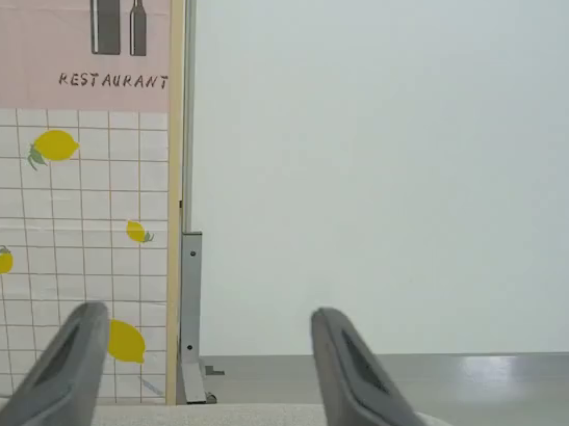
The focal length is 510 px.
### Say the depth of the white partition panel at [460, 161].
Approximately 46 inches.

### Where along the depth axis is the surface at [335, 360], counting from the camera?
4 inches.

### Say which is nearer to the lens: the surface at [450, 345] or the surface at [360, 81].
The surface at [360, 81] is nearer the lens.

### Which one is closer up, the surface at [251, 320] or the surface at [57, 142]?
The surface at [57, 142], I think.

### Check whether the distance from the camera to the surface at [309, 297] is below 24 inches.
No

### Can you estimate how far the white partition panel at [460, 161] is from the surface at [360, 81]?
That's roughly 11 inches.

